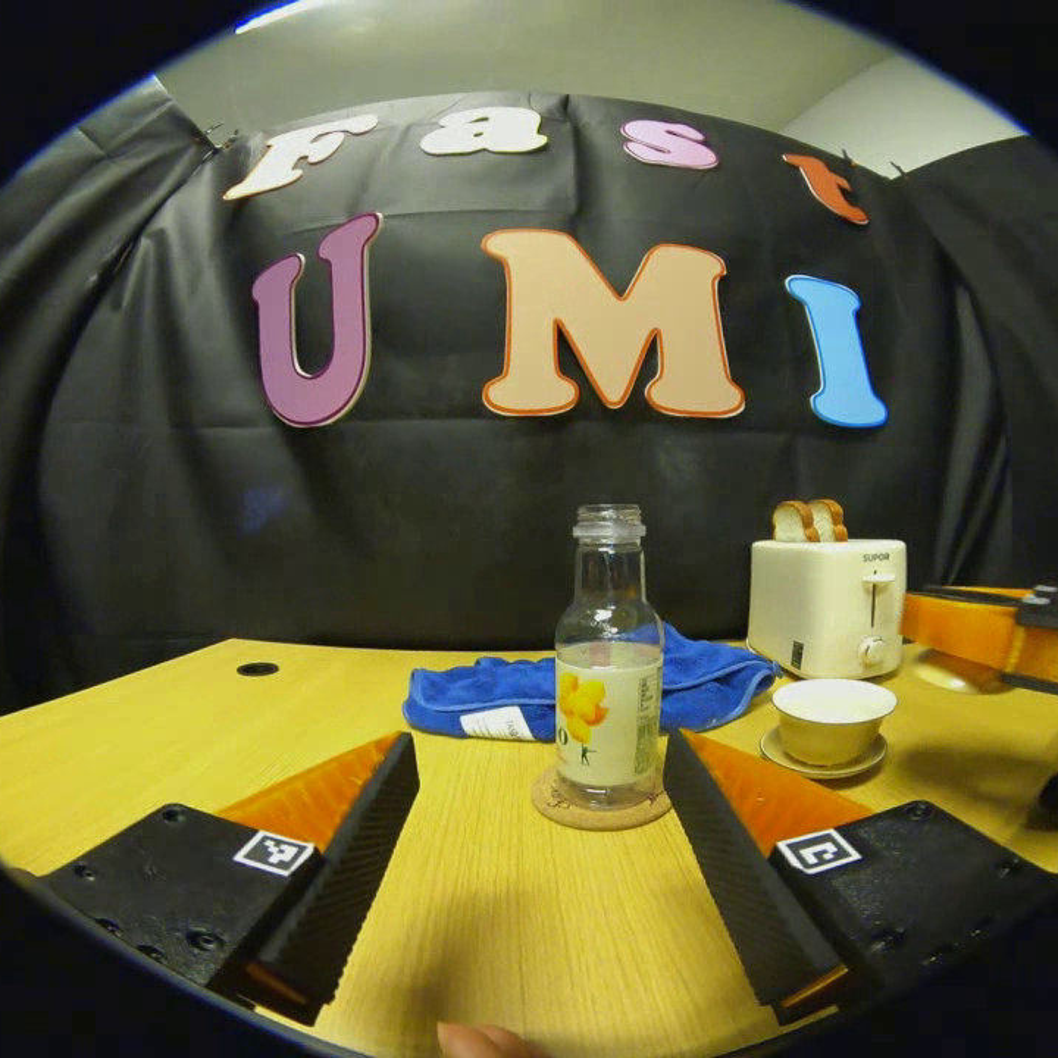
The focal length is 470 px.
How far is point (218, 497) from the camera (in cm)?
57.6
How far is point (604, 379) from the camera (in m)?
0.56
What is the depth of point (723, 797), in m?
0.09
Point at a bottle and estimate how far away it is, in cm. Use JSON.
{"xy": [610, 637], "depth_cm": 21.2}
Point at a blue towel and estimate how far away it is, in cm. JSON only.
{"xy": [487, 707], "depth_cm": 34.3}
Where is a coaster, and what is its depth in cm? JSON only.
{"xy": [578, 817], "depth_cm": 20.8}
